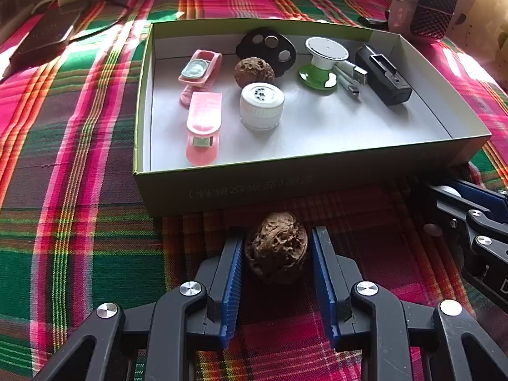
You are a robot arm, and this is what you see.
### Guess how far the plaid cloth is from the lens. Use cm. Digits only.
12.2

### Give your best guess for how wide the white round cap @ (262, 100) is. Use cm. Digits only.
2.6

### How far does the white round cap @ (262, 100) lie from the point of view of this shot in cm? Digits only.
16.3

